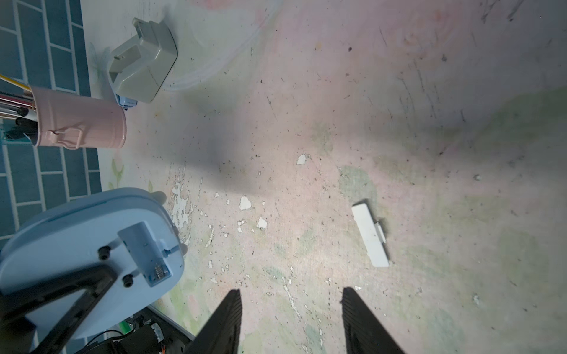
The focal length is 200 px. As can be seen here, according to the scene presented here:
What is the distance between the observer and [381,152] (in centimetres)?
18.1

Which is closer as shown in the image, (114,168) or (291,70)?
(291,70)

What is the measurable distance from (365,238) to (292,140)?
121 mm

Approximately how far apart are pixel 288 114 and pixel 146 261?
18.1 cm

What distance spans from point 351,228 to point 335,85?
0.133m

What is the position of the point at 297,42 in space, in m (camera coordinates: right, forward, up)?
(0.012, 0.210, 0.139)

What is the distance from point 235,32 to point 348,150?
0.198 meters

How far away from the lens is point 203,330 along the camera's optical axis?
0.225ft

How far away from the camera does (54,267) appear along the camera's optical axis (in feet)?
0.376

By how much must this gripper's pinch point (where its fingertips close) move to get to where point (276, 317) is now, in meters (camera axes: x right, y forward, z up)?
(-0.013, 0.166, -0.113)

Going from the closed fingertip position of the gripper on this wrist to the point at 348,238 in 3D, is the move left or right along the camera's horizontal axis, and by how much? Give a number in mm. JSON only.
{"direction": "right", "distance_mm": 63}

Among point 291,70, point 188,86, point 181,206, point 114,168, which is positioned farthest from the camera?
point 114,168

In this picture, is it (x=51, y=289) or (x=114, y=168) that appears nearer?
(x=51, y=289)

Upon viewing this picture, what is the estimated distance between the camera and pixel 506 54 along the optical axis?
0.137 metres

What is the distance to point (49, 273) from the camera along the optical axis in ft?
0.376

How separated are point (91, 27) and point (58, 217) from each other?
1.751 feet

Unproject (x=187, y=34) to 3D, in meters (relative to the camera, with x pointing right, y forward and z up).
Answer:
(-0.143, 0.289, 0.202)

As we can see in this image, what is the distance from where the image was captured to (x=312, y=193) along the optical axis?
21.8cm

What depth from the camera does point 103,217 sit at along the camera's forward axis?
12.1 centimetres

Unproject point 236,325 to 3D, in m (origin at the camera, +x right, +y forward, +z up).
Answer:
(-0.022, 0.087, -0.058)

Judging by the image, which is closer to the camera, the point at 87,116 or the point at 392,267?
the point at 392,267

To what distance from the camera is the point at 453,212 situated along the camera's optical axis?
15.9 cm

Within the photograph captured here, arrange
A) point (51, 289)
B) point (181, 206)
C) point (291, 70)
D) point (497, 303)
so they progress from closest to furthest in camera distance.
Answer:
point (51, 289) → point (497, 303) → point (291, 70) → point (181, 206)

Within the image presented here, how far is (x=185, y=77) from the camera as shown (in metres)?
0.302

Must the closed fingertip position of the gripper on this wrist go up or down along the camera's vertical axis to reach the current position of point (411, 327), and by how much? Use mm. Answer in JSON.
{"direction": "down", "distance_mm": 73}

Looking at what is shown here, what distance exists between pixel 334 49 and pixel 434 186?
14.6cm

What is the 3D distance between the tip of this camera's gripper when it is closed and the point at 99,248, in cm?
12.2
